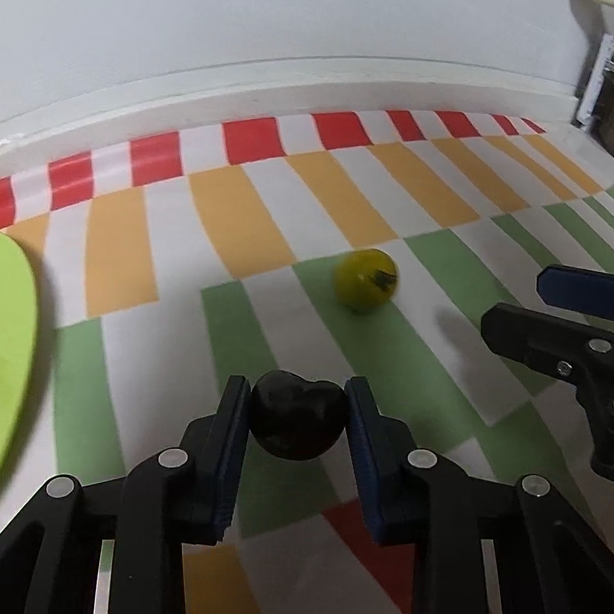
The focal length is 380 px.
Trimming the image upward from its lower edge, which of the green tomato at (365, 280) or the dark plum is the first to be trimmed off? the dark plum
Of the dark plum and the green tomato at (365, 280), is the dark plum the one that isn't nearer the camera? no
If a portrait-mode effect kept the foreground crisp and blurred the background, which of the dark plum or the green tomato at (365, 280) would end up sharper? the dark plum
